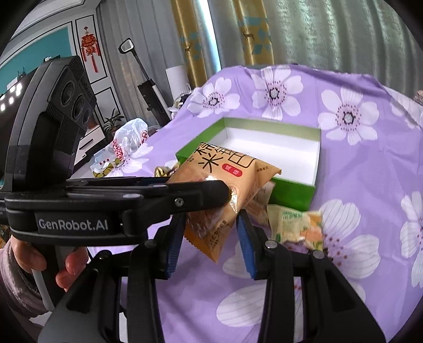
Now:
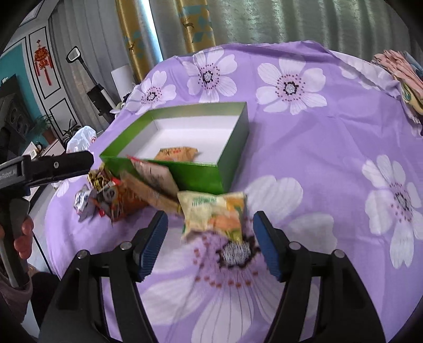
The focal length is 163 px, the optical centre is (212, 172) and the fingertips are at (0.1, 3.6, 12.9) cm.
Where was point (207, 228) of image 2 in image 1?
[299, 239]
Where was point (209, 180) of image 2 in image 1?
[297, 197]
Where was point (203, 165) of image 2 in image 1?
[303, 185]
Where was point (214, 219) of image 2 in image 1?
[305, 232]
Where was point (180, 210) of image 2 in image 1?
[267, 221]
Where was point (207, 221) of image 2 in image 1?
[299, 233]
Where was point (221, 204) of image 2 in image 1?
[306, 220]
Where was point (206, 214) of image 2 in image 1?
[298, 227]
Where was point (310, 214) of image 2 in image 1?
[364, 235]
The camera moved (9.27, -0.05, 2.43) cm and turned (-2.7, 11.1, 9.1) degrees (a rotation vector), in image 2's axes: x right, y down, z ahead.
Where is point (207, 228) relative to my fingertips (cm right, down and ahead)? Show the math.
Match in image 1: (299, 239)
Lens distortion: too large to triangulate
Depth ≈ 17.2 cm
Right of the camera ≈ -0.5 cm
Down from the camera ≈ 6.2 cm
From the fingertips = (right, down, depth) - fingertips = (-0.5, 6.2, 17.2) - (0.1, 3.6, 12.9) = (-0.6, 2.6, 4.3) cm
Between the fingers? no
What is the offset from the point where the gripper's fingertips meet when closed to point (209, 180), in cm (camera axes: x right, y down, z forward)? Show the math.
Match in image 1: (297, 197)
Lens distortion: too large to triangulate
Depth ≈ 20.6 cm
Right of the camera = (x - centre x) * depth / focal length = (209 - 212) * 20.6 / 163 = -0.4 cm
Down from the camera = (y - centre y) * depth / focal length = (180 - 172) * 20.6 / 163 = 1.0 cm
From the fingertips = (right, down, depth) - fingertips = (-0.4, 1.0, 20.6) - (0.1, 3.6, 12.9) = (-0.5, -2.6, 7.7) cm
Between the fingers? no
